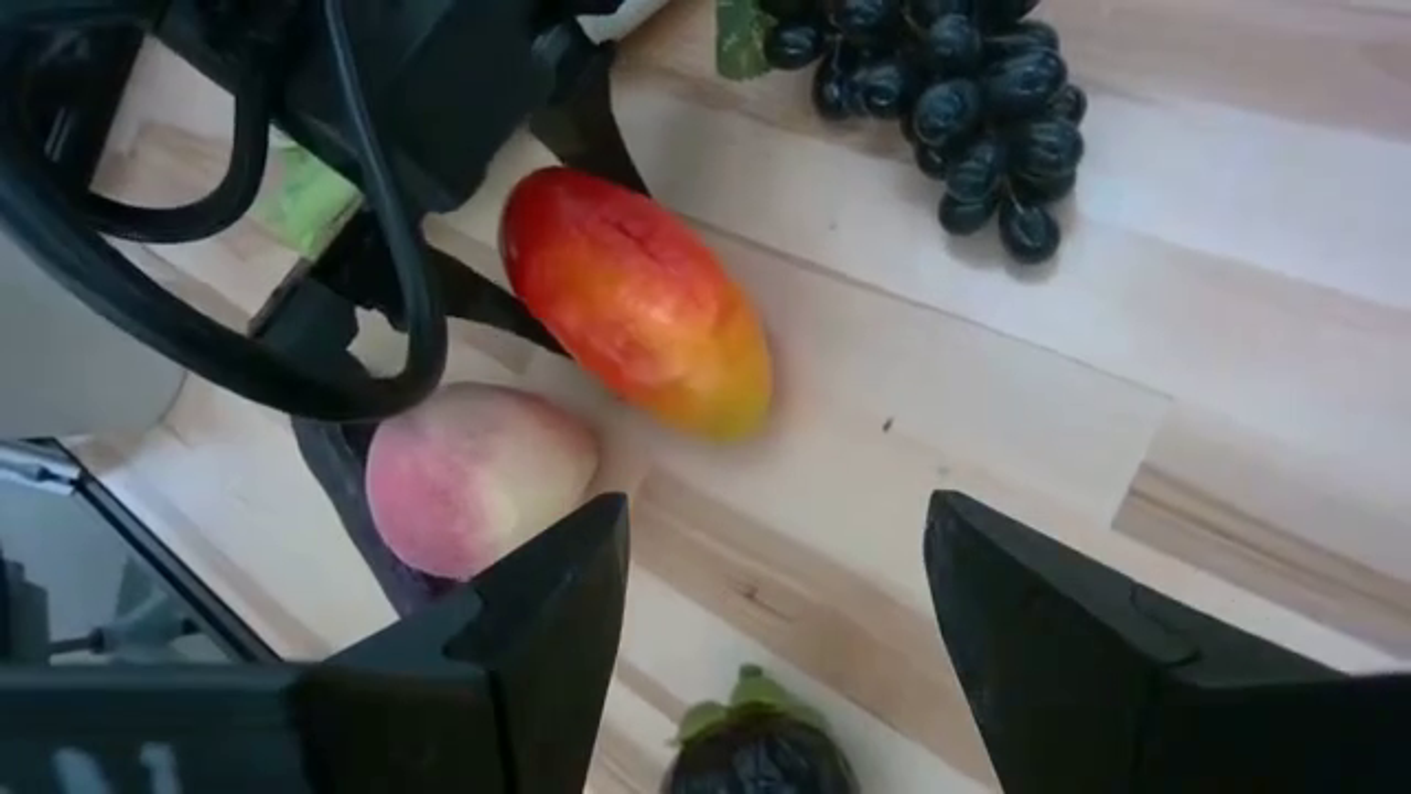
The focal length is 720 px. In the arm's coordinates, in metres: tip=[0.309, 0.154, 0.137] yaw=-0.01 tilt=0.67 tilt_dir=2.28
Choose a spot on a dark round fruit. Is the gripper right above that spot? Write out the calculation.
Dark round fruit: pixel (1026, 78)
Spot straight below the gripper: (954, 503)
Gap right in the picture ≈ 0.032 m
Gap up in the picture ≈ 0.120 m
Picture right, in the arm's axes = (cos(yaw), sin(yaw)) = (cos(-0.01), sin(-0.01)) = (1.000, -0.010)
Picture up, in the arm's axes = (-sin(yaw), cos(yaw)) = (0.010, 1.000)
Move = gap right · picture right + gap up · picture up = 0.032 · (1.000, -0.010) + 0.120 · (0.010, 1.000) = (0.033, 0.120) m
New position = tip + move = (0.309, 0.154) + (0.033, 0.120) = (0.342, 0.274) m
Distance to move = √(0.033² + 0.120²) = 0.124 m
Lined up (within 0.02 m)? 0.124 ≥ 0.02, so no
